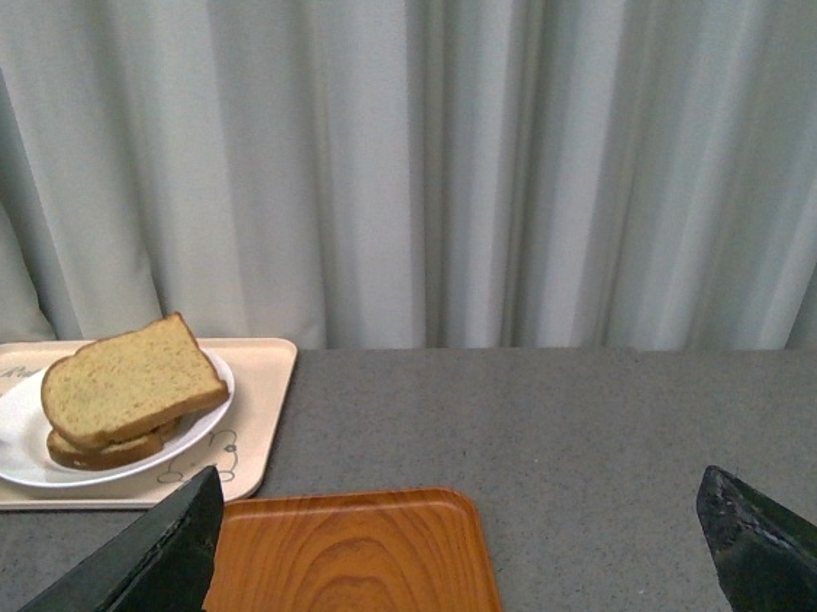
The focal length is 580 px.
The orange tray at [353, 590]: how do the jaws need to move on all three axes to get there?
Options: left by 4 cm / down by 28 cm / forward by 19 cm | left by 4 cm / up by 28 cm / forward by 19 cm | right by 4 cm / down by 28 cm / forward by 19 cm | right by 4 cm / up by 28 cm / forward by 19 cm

left by 4 cm / down by 28 cm / forward by 19 cm

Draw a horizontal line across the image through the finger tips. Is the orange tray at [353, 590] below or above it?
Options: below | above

below

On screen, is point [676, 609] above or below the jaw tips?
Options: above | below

below

